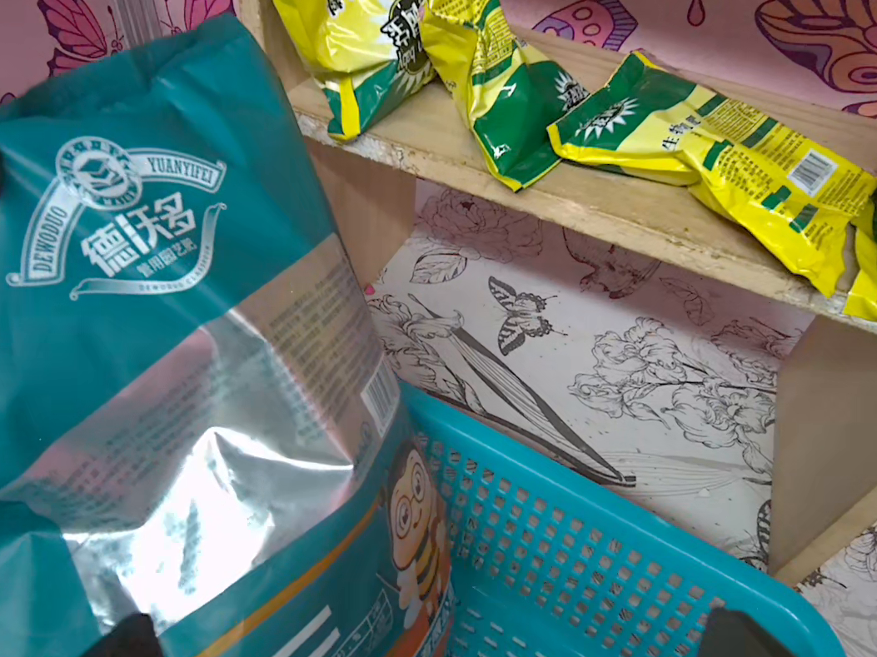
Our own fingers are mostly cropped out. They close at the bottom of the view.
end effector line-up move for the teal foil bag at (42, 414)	Left by 0.10m, up by 0.01m.
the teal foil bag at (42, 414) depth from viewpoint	0.14m.
